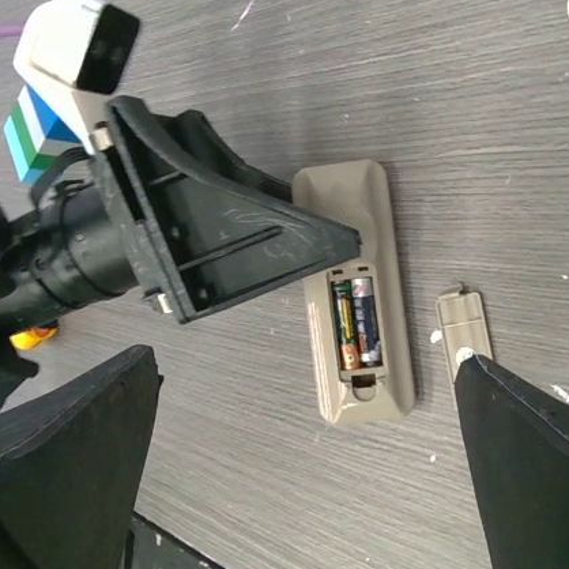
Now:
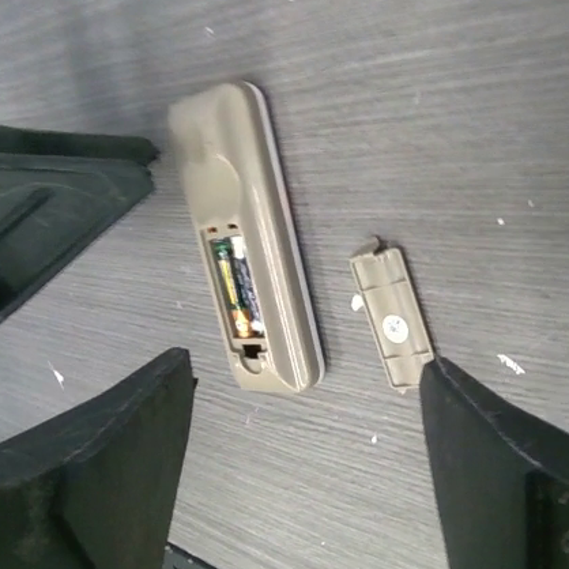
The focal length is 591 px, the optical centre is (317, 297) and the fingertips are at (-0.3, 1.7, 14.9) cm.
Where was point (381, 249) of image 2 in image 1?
[463, 293]
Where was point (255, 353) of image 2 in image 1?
[365, 384]
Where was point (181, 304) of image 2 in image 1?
[274, 331]
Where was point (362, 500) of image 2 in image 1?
[413, 516]
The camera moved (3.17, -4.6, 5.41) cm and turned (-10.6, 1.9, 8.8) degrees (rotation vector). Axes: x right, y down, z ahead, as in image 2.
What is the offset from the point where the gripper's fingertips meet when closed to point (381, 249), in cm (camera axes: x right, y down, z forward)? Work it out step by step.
Same point in image 1: (463, 293)
Lens distortion: small
Corrected for the turn = (463, 293) rotated by (10.6, -1.9, -8.8) degrees = (435, 162)
Shift in y = 162 - 249 = -87 px
Pixels from centre = 162 - 297 = -135 px
Depth = (focal length · move down - pixels from centre · move ahead) / shift = (591 · (-4.6) - (-135) · 5.41) / (-87) = (-2718.6 - (-730.35)) / (-87) = -1988.25 / (-87) = 22.9 cm
Right of the camera = (x - centre x) · depth / focal length = (381 - 317) · 22.9 / 591 = 2.5 cm
Down from the camera = (y - centre y) · depth / focal length = (249 - 297) · 22.9 / 591 = -1.9 cm
From the fingertips = (right, down, depth) - fingertips = (2.5, -1.9, 22.9) - (-0.3, 1.7, 14.9) = (2.8, -3.6, 8.0) cm
Between the fingers? no
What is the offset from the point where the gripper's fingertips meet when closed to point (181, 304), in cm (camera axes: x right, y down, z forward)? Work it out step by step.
Same point in image 1: (274, 331)
Lens distortion: small
Corrected for the turn = (274, 331) rotated by (10.6, -1.9, -8.8) degrees = (251, 229)
Shift in y = 229 - 304 = -75 px
Pixels from centre = 229 - 297 = -68 px
Depth = (focal length · move down - pixels from centre · move ahead) / shift = (591 · (-4.6) - (-68) · 5.41) / (-75) = (-2718.6 - (-367.88)) / (-75) = -2350.72 / (-75) = 31.3 cm
Right of the camera = (x - centre x) · depth / focal length = (181 - 317) · 31.3 / 591 = -7.2 cm
Down from the camera = (y - centre y) · depth / focal length = (304 - 297) · 31.3 / 591 = 0.4 cm
From the fingertips = (right, down, depth) - fingertips = (-7.2, 0.4, 31.3) - (-0.3, 1.7, 14.9) = (-6.9, -1.3, 16.4) cm
Between the fingers? no
